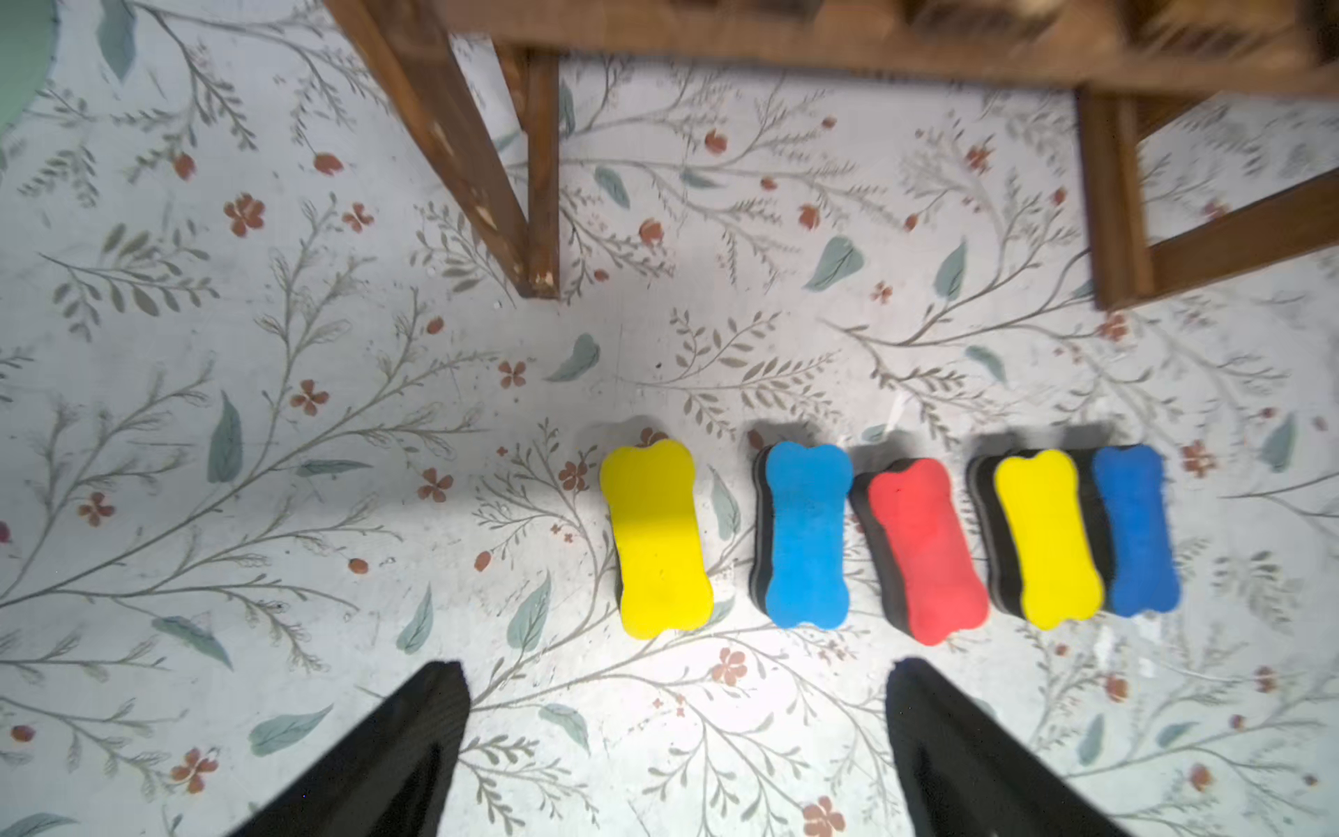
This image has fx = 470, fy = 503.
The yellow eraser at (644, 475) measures 0.033m across.
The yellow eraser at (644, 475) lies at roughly 0.187m from the camera.
